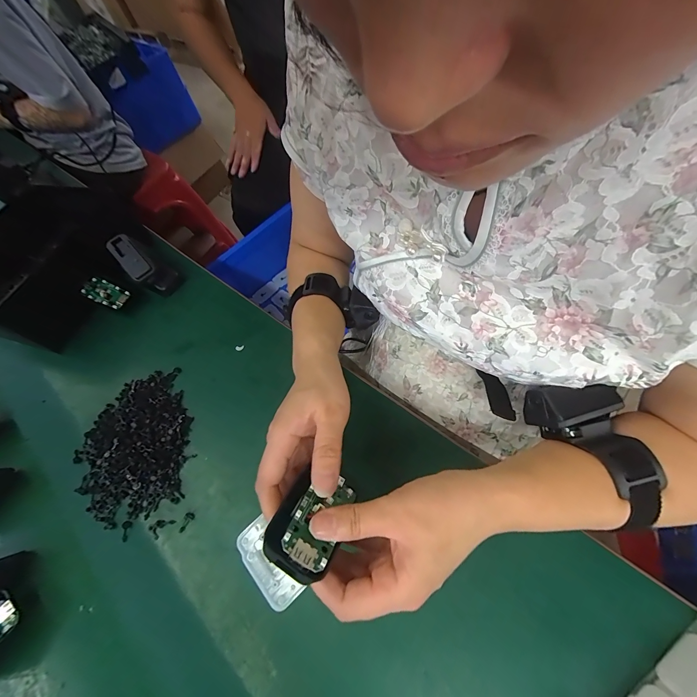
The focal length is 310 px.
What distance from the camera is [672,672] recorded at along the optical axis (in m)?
0.20

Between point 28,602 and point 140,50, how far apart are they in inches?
55.49

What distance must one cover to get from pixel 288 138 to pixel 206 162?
4.757 ft

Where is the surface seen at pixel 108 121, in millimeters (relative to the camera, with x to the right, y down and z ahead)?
(-625, -592, 817)

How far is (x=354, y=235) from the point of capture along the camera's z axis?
265mm

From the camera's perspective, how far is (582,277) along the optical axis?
168 millimetres

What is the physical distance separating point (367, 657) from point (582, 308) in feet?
0.94

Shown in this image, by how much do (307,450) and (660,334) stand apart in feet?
0.76

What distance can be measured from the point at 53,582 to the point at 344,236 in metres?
0.41

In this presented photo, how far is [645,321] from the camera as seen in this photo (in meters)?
0.16

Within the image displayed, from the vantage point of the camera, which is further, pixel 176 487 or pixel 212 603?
pixel 176 487

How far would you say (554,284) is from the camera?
18.3cm

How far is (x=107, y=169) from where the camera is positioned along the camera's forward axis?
861 mm

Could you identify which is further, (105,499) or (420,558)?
(105,499)

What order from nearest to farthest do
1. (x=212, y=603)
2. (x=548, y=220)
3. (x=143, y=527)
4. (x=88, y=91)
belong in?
(x=548, y=220) < (x=212, y=603) < (x=143, y=527) < (x=88, y=91)

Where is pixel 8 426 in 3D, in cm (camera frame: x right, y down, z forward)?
(-41.2, 9.5, 38.0)

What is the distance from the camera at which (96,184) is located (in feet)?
2.61

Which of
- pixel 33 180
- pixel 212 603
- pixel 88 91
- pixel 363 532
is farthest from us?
pixel 88 91

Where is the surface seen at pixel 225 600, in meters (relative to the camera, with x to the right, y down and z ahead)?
(-0.102, 0.209, 0.259)

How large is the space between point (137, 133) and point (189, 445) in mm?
1071

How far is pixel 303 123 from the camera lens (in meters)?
0.22

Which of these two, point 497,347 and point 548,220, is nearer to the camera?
point 548,220

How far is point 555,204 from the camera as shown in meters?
0.15
